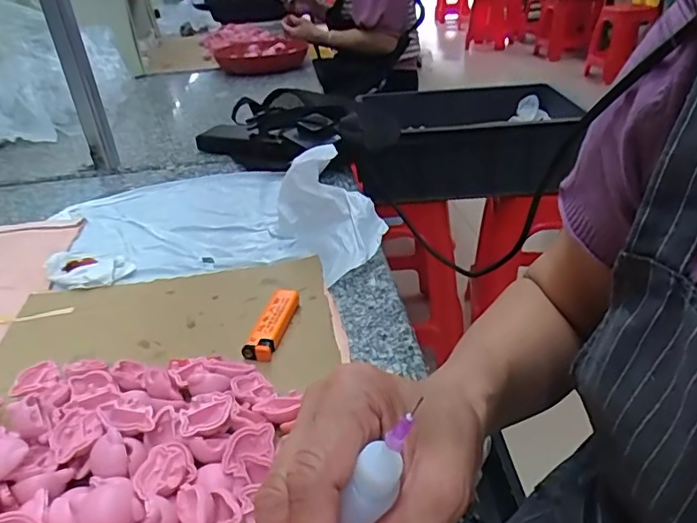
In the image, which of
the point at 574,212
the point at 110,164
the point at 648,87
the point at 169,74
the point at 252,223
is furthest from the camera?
the point at 169,74

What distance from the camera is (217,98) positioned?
4.146 ft

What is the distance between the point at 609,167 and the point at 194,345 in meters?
0.333

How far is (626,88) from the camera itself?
27.0 cm

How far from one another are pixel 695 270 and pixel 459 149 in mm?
1051

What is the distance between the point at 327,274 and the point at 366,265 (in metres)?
0.041

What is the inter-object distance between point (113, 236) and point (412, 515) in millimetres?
531

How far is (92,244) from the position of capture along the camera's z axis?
2.000 feet

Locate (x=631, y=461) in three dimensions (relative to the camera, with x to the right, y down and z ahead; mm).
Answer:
(131, 92, 253)

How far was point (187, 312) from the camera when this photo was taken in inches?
19.04

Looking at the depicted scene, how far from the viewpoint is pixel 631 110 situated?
0.855 ft

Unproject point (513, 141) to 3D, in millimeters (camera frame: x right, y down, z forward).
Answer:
(375, -275, 1252)

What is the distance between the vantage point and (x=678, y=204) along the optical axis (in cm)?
23.5

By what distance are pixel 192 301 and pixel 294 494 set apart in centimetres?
33.8

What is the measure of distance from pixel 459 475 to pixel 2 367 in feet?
1.261

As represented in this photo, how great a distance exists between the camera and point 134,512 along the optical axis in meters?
0.291

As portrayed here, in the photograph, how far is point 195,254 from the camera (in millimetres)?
576

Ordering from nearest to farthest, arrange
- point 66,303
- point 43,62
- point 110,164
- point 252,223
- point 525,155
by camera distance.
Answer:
point 66,303, point 252,223, point 110,164, point 43,62, point 525,155

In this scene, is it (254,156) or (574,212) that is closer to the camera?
(574,212)

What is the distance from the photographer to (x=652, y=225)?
244 mm

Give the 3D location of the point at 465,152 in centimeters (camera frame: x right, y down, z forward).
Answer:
(26.6, -24.8, 125.0)

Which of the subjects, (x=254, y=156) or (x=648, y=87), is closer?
(x=648, y=87)

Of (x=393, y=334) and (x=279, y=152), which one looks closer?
(x=393, y=334)
